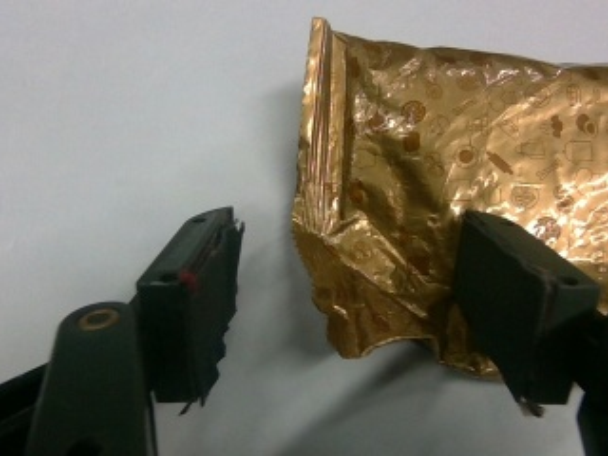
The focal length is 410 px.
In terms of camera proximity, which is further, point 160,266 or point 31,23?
point 31,23

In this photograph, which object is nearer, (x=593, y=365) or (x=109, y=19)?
(x=593, y=365)

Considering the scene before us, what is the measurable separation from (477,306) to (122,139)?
108 millimetres

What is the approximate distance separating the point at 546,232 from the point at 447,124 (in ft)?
0.10

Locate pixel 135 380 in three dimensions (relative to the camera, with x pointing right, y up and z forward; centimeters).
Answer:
(-2.1, -2.0, 5.3)

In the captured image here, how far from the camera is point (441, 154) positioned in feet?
0.29

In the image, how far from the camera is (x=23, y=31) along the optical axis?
0.15m

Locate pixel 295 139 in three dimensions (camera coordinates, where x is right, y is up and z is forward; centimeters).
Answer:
(-0.3, 2.7, 12.6)

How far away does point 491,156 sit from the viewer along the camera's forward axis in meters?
0.09

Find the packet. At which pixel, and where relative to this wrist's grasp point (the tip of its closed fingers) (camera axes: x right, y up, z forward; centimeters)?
[496, 143], offset (3.0, 2.6, -2.6)

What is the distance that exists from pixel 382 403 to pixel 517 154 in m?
0.06

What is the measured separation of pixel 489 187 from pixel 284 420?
69 millimetres

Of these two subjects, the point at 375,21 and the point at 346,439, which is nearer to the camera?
the point at 346,439

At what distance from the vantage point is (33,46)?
0.14m

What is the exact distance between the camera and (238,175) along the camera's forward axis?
0.12m

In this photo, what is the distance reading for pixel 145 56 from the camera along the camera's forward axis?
14.2cm

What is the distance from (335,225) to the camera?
0.09 meters

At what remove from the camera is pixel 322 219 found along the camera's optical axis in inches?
3.40
